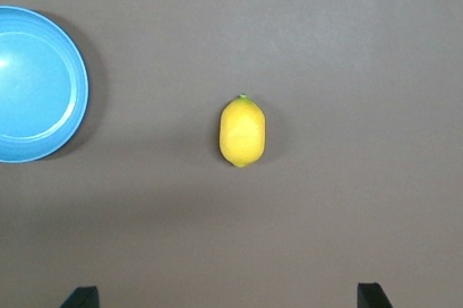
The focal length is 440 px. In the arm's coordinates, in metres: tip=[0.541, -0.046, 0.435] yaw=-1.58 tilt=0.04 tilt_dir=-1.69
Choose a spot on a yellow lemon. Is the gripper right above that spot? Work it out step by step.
Yellow lemon: pixel (241, 133)
Spot straight below the gripper: (234, 142)
Gap right in the image ≈ 0.010 m
Gap up in the image ≈ 0.011 m
Image right, in the arm's axes = (cos(yaw), sin(yaw)) = (cos(-1.58), sin(-1.58)) = (-0.009, -1.000)
Image up, in the arm's axes = (-sin(yaw), cos(yaw)) = (1.000, -0.009)
Move = gap right × image right + gap up × image up = 0.010 × (-0.009, -1.000) + 0.011 × (1.000, -0.009) = (0.011, -0.010) m
New position = tip + move = (0.541, -0.046) + (0.011, -0.010) = (0.552, -0.056) m
Length of the move = √(0.011² + (-0.010)²) = 0.015 m
Lined up (within 0.02 m)? 0.015 < 0.02, so yes
